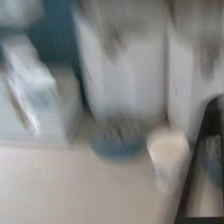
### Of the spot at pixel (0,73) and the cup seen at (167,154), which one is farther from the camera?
The spot at pixel (0,73).

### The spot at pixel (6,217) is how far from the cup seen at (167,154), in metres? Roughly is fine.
0.30 m.

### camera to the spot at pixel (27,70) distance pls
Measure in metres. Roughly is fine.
0.79 m.

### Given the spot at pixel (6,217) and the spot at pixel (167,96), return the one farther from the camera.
The spot at pixel (167,96).

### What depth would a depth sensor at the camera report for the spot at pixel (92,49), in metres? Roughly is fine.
0.76 m.

